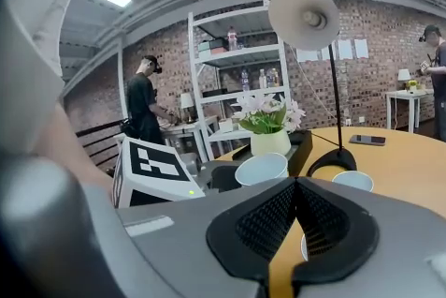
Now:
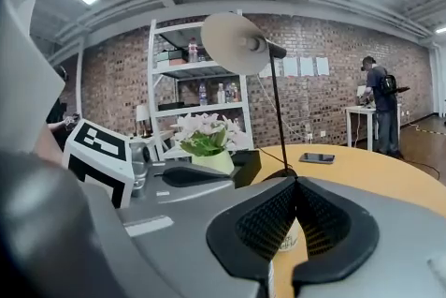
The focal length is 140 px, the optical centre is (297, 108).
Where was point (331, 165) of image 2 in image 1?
[382, 147]
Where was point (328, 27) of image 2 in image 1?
[365, 7]
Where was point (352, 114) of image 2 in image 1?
[392, 100]
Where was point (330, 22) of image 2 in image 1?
[367, 1]
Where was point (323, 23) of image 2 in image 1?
[359, 3]
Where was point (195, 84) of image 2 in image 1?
[236, 72]
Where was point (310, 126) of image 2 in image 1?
[349, 112]
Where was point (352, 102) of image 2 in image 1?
[392, 87]
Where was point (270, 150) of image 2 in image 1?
[318, 131]
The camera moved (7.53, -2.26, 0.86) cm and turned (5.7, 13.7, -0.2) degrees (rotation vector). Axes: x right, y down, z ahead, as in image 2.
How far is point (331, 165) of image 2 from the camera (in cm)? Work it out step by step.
Same point in image 1: (382, 147)
Lens distortion: too large to triangulate
Estimated depth: about 52.3 cm
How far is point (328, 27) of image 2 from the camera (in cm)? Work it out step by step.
Same point in image 1: (365, 7)
Lens distortion: too large to triangulate
Estimated depth: about 219.3 cm
